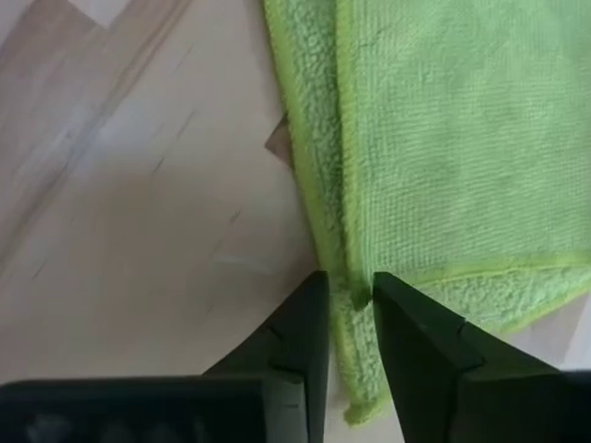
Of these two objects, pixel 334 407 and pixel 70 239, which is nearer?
pixel 70 239

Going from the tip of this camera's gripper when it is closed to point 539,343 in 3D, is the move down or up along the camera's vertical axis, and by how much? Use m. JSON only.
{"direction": "down", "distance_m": 0.031}

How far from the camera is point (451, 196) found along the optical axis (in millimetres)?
127

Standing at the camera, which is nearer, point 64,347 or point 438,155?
point 64,347

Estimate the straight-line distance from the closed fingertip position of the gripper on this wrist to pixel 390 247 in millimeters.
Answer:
18

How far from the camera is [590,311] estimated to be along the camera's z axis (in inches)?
6.54

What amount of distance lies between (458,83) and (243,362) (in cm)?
11.2

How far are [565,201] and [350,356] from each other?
3.99 inches

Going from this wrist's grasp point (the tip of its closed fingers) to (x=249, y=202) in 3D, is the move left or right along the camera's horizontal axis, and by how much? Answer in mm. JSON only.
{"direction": "left", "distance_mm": 31}

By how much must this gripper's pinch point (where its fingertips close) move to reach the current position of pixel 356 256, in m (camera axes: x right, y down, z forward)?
(0.000, -0.009, 0.006)

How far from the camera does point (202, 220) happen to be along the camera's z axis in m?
0.11

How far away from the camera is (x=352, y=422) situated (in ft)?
0.39

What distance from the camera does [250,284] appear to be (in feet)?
0.38

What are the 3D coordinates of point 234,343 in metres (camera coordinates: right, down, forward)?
(-0.017, 0.035, 0.114)

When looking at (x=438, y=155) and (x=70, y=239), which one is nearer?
(x=70, y=239)

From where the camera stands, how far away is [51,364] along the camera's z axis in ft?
0.33

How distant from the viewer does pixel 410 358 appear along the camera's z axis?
7.8 centimetres

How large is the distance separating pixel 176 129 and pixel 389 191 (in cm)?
6.2

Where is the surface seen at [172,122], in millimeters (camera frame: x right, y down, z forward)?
(-31, -25, 105)

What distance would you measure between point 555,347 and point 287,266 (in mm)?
126

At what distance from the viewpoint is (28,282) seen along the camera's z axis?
0.10 metres

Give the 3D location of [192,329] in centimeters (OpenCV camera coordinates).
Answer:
(-2.8, 2.9, 11.0)

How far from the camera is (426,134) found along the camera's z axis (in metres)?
0.12

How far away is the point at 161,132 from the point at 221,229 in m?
0.03
